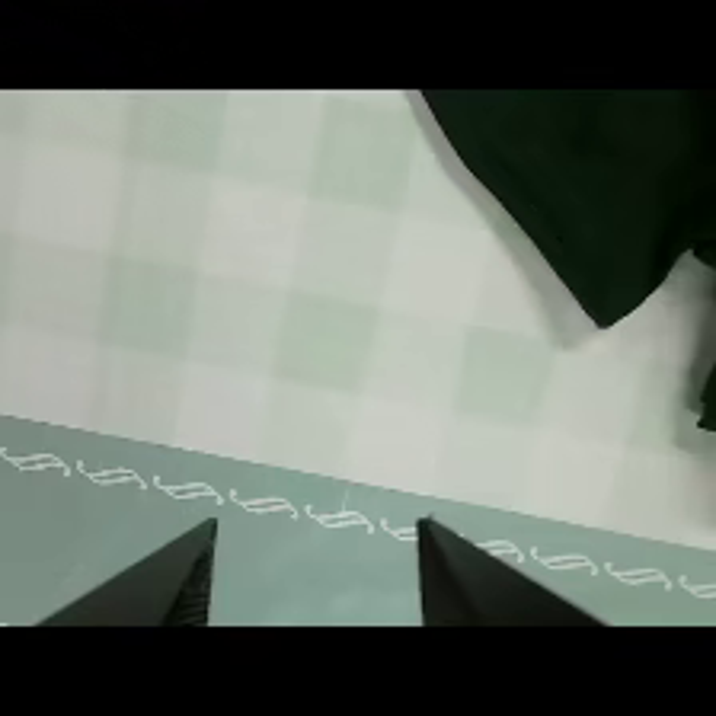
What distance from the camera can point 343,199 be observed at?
1.045 feet

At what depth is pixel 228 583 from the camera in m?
0.36

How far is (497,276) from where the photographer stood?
32.5 centimetres

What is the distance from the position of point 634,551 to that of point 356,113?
0.792 feet

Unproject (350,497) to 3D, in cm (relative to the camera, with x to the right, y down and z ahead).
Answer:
(1.9, 4.7, 34.9)

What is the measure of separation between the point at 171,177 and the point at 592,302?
19.2 centimetres

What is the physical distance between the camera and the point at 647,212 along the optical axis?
0.31 m

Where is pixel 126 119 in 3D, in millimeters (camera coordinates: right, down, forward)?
(-78, -118, 312)

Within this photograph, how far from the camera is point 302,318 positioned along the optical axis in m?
0.33

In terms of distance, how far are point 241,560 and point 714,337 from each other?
0.24 metres

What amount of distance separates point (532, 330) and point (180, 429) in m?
0.17

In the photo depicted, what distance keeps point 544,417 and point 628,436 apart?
0.132 ft

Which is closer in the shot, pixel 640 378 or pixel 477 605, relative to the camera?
pixel 477 605

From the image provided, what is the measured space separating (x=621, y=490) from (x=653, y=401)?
0.147ft

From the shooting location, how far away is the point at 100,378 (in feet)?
1.11

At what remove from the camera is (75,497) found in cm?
34.9

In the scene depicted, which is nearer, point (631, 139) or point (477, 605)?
point (477, 605)

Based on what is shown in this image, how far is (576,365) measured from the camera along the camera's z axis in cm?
33.4

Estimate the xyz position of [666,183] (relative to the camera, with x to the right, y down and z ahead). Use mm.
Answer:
(149, -90, 309)

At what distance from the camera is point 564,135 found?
1.007 feet

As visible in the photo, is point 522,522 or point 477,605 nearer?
point 477,605
